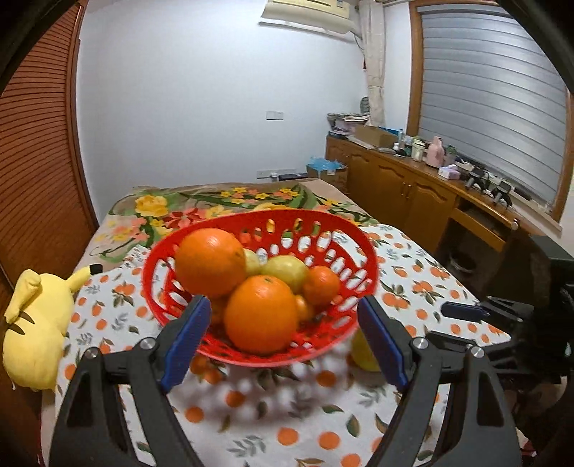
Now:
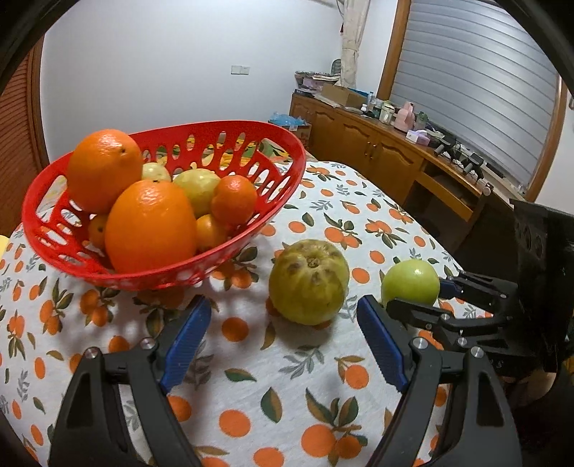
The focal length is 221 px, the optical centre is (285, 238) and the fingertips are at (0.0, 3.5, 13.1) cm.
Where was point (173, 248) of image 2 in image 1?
[287, 330]
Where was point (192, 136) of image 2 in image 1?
[271, 221]
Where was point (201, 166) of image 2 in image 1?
[283, 248]
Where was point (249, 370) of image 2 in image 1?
[338, 405]
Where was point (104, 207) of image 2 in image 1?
[218, 296]
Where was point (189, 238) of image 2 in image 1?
[295, 322]
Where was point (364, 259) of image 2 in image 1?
[412, 318]
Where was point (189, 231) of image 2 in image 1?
[295, 317]
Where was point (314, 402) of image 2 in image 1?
[380, 421]
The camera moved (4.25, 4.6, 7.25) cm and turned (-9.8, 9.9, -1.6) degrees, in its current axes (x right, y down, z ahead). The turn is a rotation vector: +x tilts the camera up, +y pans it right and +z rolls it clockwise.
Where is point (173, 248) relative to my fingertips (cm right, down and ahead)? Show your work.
In image 1: (287, 330)
Lens distortion: too large to triangulate
Depth ≈ 13.7 cm
Right of the camera ≈ -7.6 cm
Down from the camera ≈ 0.6 cm
From the fingertips = (right, down, depth) - fingertips = (-7.6, 0.6, 13.7) - (0.0, 3.5, 13.1) = (-7.6, -2.9, 0.6) cm
Between the fingers? no
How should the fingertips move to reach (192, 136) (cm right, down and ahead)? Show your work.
In image 1: (271, 221)
Lens distortion: too large to triangulate
Depth ≈ 24.6 cm
Right of the camera ≈ -12.0 cm
Down from the camera ≈ -13.2 cm
From the fingertips = (right, down, depth) - fingertips = (-12.0, -13.2, 24.6) - (0.0, 3.5, 13.1) = (-12.0, -16.7, 11.5) cm
Between the fingers? no
